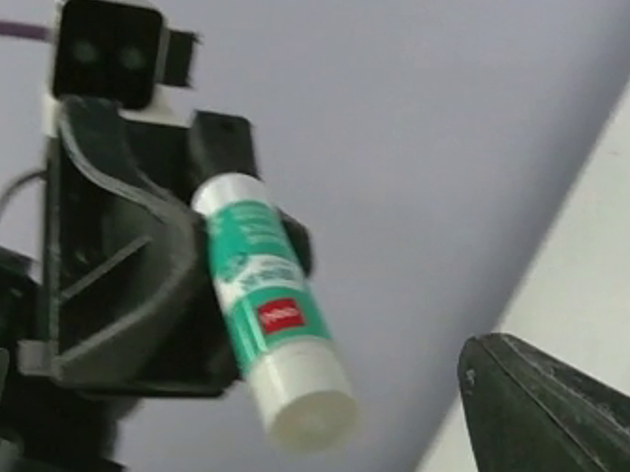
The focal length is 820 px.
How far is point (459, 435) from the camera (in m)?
0.701
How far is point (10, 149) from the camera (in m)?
0.680
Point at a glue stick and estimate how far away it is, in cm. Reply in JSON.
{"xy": [292, 365], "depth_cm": 15.5}
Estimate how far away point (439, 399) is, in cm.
76.6
